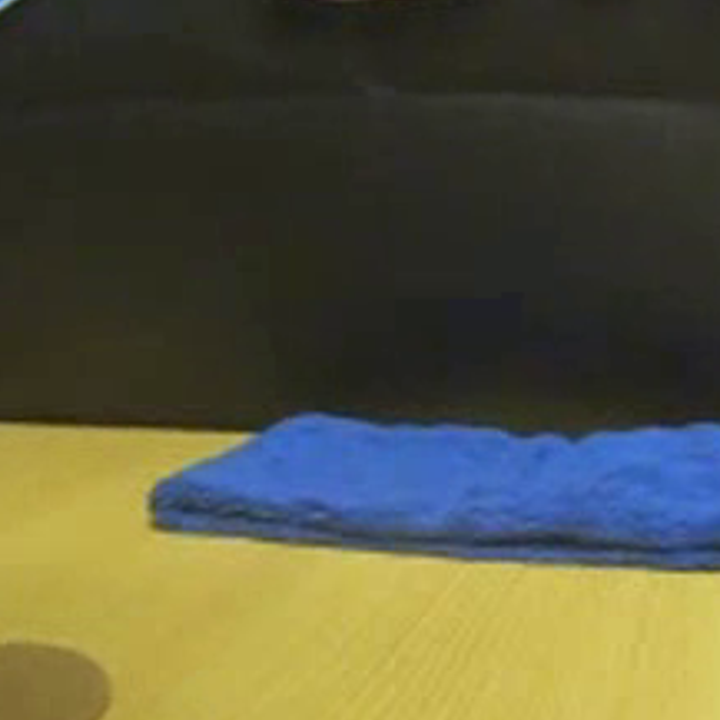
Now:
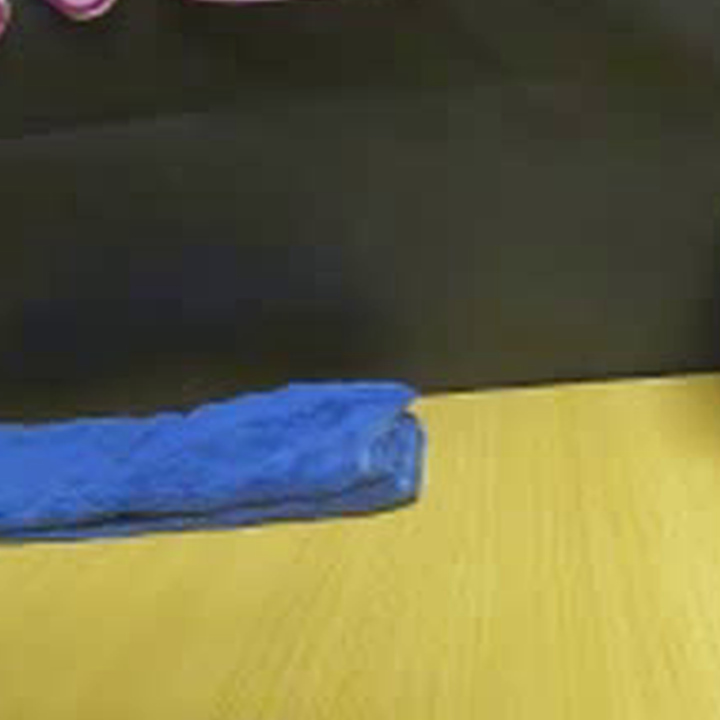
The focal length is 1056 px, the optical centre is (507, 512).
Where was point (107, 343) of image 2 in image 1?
[526, 343]
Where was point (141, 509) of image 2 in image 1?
[577, 530]
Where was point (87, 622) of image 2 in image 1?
[546, 649]
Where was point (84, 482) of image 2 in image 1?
[496, 491]
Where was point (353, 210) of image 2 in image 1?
out of view
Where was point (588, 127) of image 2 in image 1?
out of view
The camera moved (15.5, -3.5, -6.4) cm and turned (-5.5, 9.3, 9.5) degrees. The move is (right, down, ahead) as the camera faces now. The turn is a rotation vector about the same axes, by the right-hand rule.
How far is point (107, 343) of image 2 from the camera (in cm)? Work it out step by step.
Match in image 1: (526, 343)
Lens distortion: too large to triangulate
Depth by eye ≈ 66.0 cm
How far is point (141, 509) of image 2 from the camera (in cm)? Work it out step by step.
Match in image 1: (577, 530)
Lens distortion: too large to triangulate
Depth by eye ≈ 57.0 cm
